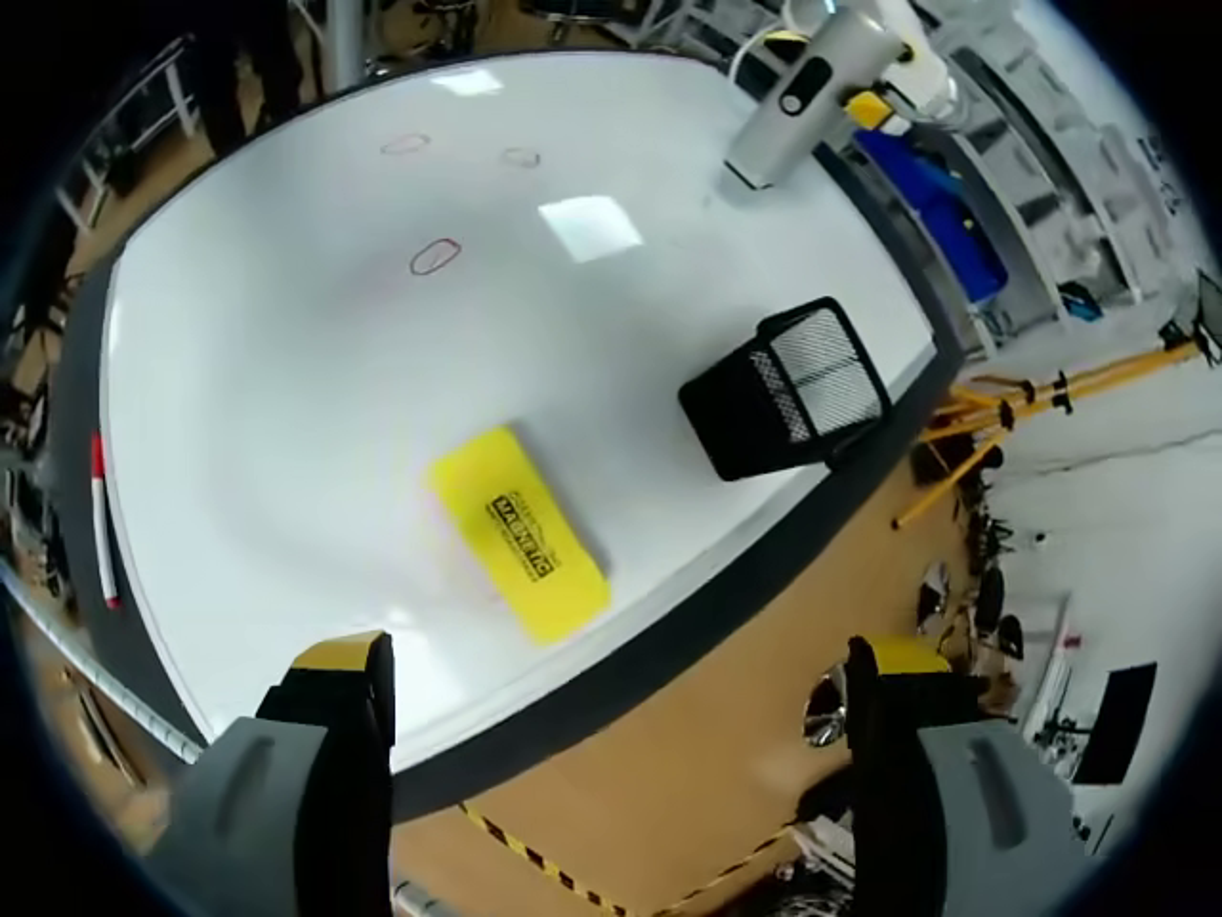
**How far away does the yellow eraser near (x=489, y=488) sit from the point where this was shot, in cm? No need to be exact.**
19

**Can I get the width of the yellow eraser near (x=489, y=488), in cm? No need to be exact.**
5

